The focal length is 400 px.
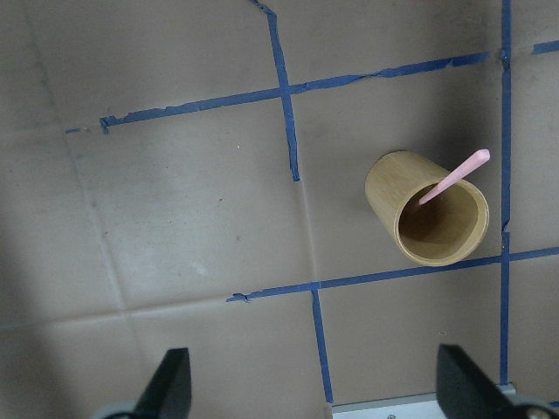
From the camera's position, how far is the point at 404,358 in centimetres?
54.0

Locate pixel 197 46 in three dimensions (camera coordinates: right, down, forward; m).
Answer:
(-0.091, -0.168, 0.424)

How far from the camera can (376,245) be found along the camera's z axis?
1.609 ft

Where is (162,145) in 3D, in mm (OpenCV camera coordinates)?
(-137, -69, 455)

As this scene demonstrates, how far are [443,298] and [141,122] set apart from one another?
0.423 metres

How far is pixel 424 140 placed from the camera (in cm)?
45.2

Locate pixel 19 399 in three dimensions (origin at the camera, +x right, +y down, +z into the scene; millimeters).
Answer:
(-375, 273, 566)

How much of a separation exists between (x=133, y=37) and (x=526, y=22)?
40.8cm

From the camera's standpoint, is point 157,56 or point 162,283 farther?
point 162,283

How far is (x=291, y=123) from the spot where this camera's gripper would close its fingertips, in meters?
0.326

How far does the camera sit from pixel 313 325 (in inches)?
20.68

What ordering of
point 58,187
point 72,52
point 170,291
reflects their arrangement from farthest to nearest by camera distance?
1. point 170,291
2. point 58,187
3. point 72,52

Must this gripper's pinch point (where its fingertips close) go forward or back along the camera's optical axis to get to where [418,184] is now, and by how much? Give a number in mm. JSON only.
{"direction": "forward", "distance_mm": 179}

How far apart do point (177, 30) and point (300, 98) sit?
0.146 meters

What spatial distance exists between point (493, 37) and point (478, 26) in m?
0.020

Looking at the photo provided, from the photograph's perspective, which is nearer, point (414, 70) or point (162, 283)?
point (414, 70)

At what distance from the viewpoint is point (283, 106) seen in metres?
0.442

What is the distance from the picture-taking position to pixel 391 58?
426 mm

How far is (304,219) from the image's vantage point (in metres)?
0.481

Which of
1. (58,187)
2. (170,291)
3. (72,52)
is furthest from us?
(170,291)

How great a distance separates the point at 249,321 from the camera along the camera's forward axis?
52.4cm

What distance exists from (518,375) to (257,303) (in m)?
0.372

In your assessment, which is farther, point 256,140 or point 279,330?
point 279,330

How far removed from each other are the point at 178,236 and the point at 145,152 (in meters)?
0.107

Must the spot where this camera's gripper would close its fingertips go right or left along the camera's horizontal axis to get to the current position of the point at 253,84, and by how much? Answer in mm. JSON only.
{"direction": "left", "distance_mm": 44}

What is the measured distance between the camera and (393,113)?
1.454ft

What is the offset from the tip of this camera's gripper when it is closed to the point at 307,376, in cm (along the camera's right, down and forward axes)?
(2.1, 17.2, 39.0)
